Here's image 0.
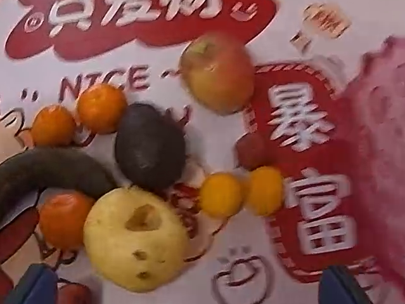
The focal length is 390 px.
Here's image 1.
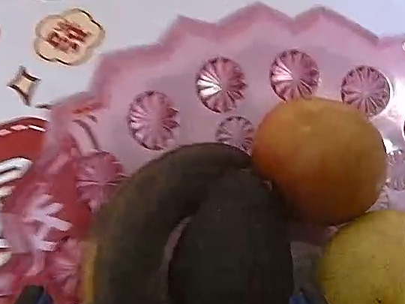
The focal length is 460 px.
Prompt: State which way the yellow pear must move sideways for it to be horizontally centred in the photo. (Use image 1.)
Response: Left.

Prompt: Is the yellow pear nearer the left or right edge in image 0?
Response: Left.

